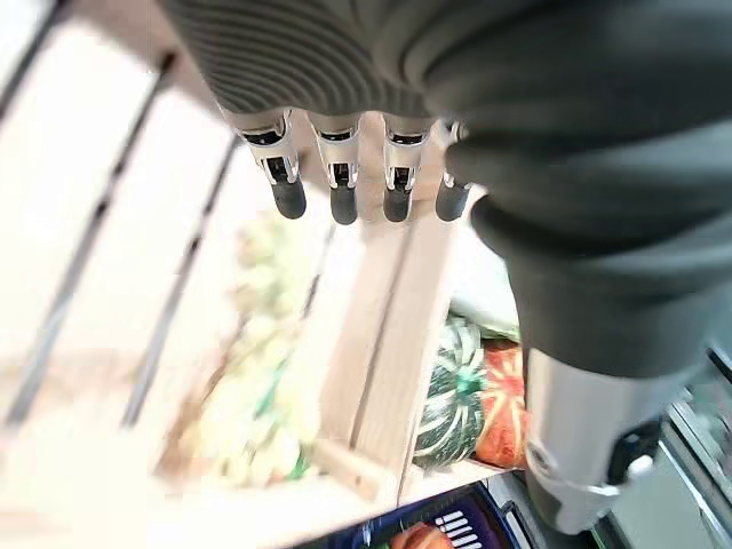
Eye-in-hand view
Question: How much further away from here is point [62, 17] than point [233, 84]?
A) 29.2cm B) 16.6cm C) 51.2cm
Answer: B

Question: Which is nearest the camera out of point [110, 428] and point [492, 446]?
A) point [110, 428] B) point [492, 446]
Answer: A

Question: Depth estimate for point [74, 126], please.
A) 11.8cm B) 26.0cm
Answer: B

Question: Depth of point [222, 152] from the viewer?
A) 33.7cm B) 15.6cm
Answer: A

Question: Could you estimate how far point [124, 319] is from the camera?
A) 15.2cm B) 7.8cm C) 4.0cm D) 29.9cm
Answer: D

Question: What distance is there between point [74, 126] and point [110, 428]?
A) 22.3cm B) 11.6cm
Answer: A

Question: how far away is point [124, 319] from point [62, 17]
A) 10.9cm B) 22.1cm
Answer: B

